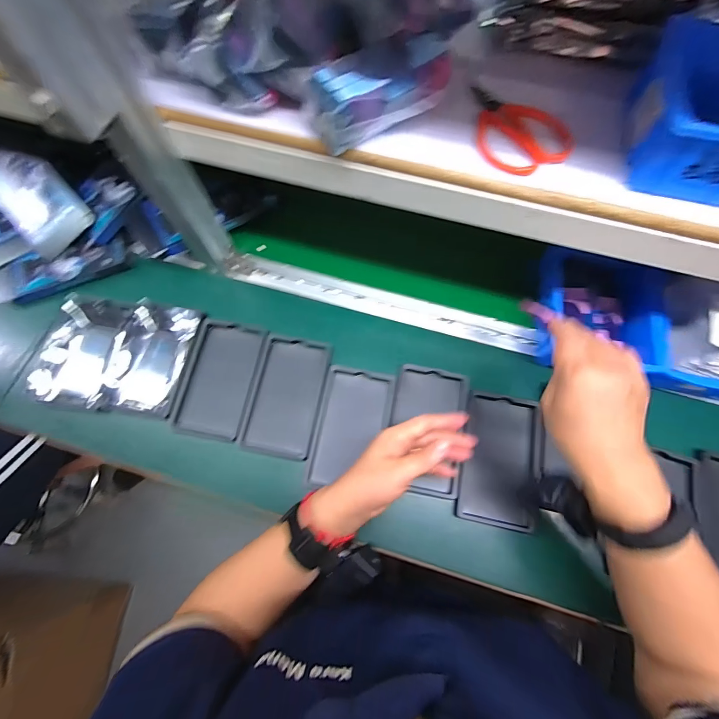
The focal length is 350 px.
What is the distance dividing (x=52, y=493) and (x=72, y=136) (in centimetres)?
106.7

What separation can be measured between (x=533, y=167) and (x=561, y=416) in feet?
0.72

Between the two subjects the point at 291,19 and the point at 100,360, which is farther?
the point at 100,360

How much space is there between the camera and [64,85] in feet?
0.85

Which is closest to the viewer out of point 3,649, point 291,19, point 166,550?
point 291,19

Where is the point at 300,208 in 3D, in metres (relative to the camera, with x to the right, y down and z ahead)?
(-0.101, -0.256, 0.594)

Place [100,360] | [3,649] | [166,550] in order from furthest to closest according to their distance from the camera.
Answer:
[166,550] > [3,649] > [100,360]

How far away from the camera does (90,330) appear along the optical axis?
19.59 inches

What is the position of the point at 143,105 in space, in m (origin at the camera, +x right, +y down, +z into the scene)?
(-0.202, -0.238, 0.328)

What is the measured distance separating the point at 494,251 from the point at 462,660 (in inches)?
23.08

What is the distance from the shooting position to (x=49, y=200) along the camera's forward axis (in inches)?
20.55

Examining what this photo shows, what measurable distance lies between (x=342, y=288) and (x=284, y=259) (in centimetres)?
15.4

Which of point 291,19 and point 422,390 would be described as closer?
point 291,19

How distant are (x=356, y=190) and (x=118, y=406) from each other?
1.334 ft

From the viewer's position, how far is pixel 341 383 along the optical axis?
0.47m

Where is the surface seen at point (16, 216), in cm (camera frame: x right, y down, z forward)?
(-49.8, -20.7, 50.9)

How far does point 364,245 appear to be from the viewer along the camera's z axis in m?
0.67

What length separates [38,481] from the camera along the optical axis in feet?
2.37

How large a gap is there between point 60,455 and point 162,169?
68.8cm

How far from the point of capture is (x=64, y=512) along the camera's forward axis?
39.34 inches

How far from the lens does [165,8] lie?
12.32 inches

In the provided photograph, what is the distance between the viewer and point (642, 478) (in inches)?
11.01
